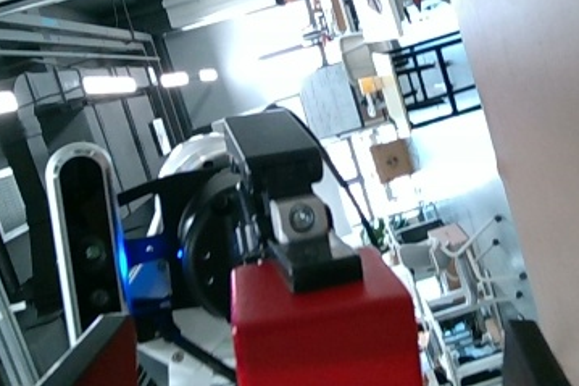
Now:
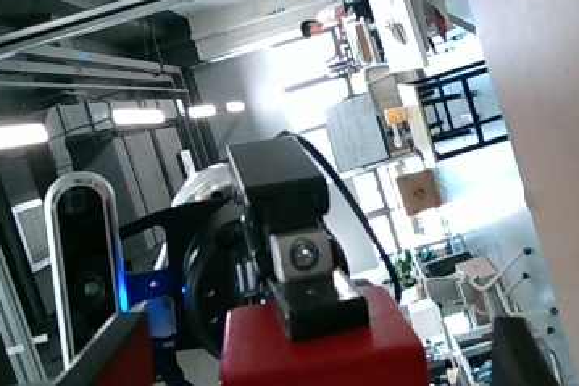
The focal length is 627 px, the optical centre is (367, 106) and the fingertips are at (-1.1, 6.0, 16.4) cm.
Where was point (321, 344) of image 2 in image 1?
[321, 296]
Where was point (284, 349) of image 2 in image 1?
[287, 301]
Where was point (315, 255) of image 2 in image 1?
[311, 219]
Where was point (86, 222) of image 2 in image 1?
[87, 190]
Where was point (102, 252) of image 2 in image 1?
[102, 219]
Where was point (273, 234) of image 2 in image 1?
[272, 200]
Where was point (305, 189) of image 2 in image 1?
[301, 159]
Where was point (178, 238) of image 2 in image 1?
[172, 205]
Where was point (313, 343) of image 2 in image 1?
[313, 295]
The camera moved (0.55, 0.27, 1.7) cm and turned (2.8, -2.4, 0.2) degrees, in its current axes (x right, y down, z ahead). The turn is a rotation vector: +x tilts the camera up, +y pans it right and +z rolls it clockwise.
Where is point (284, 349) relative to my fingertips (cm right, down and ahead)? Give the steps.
Match in image 1: (287, 301)
Lens distortion: small
Corrected for the turn = (287, 301) rotated by (-2.8, 2.4, -0.2) degrees = (313, 334)
Parallax in x = 313 - 284 = 29 px
Pixels from centre = 313 - 367 = -54 px
Depth = (focal length · move right - pixels from centre · move ahead) / parallax = (627 · 0.55 - (-54) · 1.7) / 29 = (344.85 - (-91.8)) / 29 = 436.65 / 29 = 15.1 cm
Right of the camera = (x - centre x) · depth / focal length = (284 - 367) · 15.1 / 627 = -2.0 cm
Down from the camera = (y - centre y) · depth / focal length = (349 - 106) · 15.1 / 627 = 5.9 cm
From the fingertips = (right, down, depth) - fingertips = (-2.0, 5.9, 15.1) - (-1.1, 6.0, 16.4) = (-0.9, -0.1, -1.3) cm
Between the fingers? yes
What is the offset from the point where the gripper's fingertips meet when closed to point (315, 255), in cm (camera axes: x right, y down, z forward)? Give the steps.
Match in image 1: (311, 219)
Lens distortion: small
Corrected for the turn = (311, 219) rotated by (-2.8, 2.4, -0.2) degrees = (337, 251)
Parallax in x = 337 - 315 = 22 px
Pixels from centre = 337 - 367 = -30 px
Depth = (focal length · move right - pixels from centre · move ahead) / parallax = (627 · 0.55 - (-30) · 1.7) / 22 = (344.85 - (-51)) / 22 = 395.85 / 22 = 18.0 cm
Right of the camera = (x - centre x) · depth / focal length = (315 - 367) · 18.0 / 627 = -1.5 cm
Down from the camera = (y - centre y) · depth / focal length = (255 - 106) · 18.0 / 627 = 4.3 cm
From the fingertips = (right, down, depth) - fingertips = (-1.5, 4.3, 18.0) - (-1.1, 6.0, 16.4) = (-0.4, -1.7, 1.6) cm
Between the fingers? no
